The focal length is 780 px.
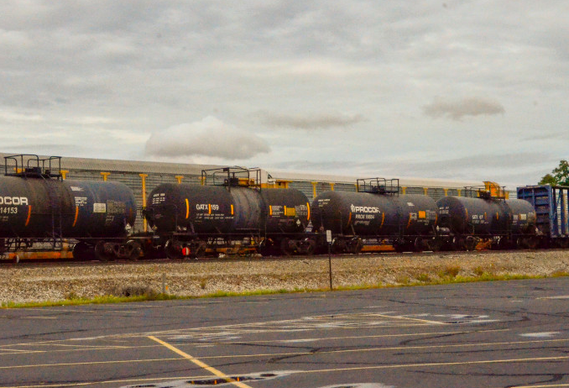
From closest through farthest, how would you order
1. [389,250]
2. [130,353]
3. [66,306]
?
[130,353] → [66,306] → [389,250]

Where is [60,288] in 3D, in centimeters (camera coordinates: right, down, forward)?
(-737, 311, 2541)

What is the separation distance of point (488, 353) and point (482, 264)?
88.5ft

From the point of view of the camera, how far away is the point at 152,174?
43.4m

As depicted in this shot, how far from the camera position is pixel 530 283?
33.9 metres

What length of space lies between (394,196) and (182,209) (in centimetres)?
1474

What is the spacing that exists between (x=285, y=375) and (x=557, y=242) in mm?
45213

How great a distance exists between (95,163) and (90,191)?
10.1 m

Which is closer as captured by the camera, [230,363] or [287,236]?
[230,363]

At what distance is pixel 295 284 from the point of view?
3089cm

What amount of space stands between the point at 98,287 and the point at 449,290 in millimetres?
13188

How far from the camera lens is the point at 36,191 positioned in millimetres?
29063

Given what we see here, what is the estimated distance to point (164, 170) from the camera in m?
44.7

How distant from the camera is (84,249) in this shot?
32.4 meters

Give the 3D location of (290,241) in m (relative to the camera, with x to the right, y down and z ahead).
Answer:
(0.30, 2.33, 38.73)

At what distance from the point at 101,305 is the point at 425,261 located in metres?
17.9

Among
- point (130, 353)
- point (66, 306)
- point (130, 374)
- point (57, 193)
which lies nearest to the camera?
point (130, 374)

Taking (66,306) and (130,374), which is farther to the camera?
(66,306)

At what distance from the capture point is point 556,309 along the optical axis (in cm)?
2201

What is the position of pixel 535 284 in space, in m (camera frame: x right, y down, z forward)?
(10.33, 3.71, 33.27)

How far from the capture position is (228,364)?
1261cm

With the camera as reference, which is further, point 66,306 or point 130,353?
point 66,306

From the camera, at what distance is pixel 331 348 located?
14432 mm
